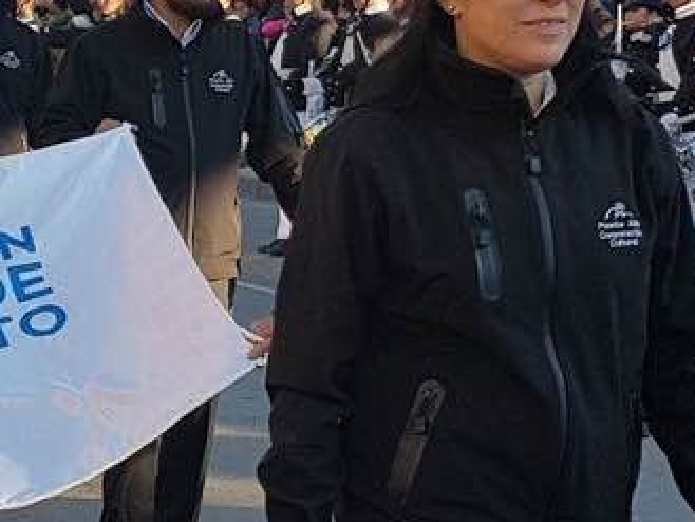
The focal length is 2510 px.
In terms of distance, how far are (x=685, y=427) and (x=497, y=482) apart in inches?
15.5

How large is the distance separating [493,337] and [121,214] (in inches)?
134

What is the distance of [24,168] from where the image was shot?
6897mm

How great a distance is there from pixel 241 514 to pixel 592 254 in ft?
15.5

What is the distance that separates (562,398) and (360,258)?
1.11 feet

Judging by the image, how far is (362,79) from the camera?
3.74 metres

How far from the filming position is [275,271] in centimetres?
1565

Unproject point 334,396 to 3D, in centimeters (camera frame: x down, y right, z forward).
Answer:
(19, -2, 355)

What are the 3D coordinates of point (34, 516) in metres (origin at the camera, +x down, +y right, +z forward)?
(0.83, -1.01, 8.12)

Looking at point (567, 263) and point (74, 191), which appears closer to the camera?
point (567, 263)

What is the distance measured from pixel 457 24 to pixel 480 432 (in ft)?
1.93

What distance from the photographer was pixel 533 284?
138 inches

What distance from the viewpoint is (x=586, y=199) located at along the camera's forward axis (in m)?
3.57

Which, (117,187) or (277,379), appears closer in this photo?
(277,379)

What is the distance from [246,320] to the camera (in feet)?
43.1

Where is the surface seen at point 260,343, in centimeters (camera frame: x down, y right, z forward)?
(19, -19, 567)

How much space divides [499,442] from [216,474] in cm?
543

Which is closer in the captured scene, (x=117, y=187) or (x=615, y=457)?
(x=615, y=457)

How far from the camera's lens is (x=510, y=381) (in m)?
3.51

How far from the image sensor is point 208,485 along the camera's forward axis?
867 cm

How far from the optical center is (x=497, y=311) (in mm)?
3484
